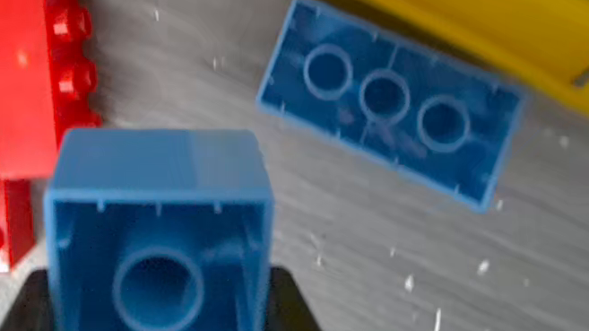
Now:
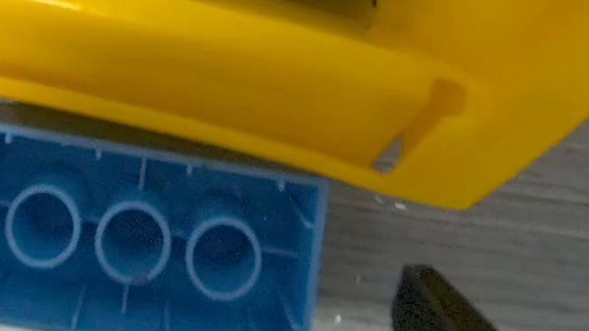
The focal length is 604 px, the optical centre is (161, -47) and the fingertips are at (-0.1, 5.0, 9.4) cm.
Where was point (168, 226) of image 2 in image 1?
[409, 94]
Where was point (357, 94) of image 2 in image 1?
[571, 30]
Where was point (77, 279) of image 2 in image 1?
[340, 114]
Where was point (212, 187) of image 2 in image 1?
[444, 78]
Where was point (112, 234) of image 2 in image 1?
[370, 90]
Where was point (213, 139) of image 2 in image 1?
[461, 40]
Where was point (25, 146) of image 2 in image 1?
[326, 20]
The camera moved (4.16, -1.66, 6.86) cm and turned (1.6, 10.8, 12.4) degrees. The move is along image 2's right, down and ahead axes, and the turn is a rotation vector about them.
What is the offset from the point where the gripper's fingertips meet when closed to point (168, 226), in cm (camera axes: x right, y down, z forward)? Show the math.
In image 1: (409, 94)
Lens distortion: small
With the camera's turn undone = (409, 94) rotated by (-1.6, -10.8, -12.4) degrees = (310, 61)
Disparity in y = 61 - 226 = -165 px
Pixels from centre = 61 - (-47) = 108 px
Depth = (focal length × move down - pixels from centre × move ahead) / disparity = (604 × (-1.66) - 108 × 6.86) / (-165) = (-1002.64 - 740.88) / (-165) = -1743.52 / (-165) = 10.6 cm
Right of the camera ≈ 0.1 cm
Down from the camera ≈ 4.4 cm
Offset = (right, down, depth) - fingertips = (0.1, 4.4, 10.6) - (-0.1, 5.0, 9.4) = (0.2, -0.6, 1.2) cm
Is that point where the fingertips would close? maybe
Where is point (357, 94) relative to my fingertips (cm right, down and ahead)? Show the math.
In image 1: (571, 30)
Lens distortion: small
With the camera's turn undone = (571, 30) rotated by (-1.6, -10.8, -12.4) degrees = (431, -31)
Disparity in y = -31 - 94 = -125 px
Pixels from centre = -31 - (-47) = 16 px
Depth = (focal length × move down - pixels from centre × move ahead) / disparity = (604 × (-1.66) - 16 × 6.86) / (-125) = (-1002.64 - 109.76) / (-125) = -1112.4 / (-125) = 8.9 cm
Right of the camera ≈ 2.9 cm
Down from the camera ≈ 1.9 cm
Offset = (right, down, depth) - fingertips = (2.9, 1.9, 8.9) - (-0.1, 5.0, 9.4) = (3.0, -3.1, -0.5) cm
Is that point where the fingertips would close? no
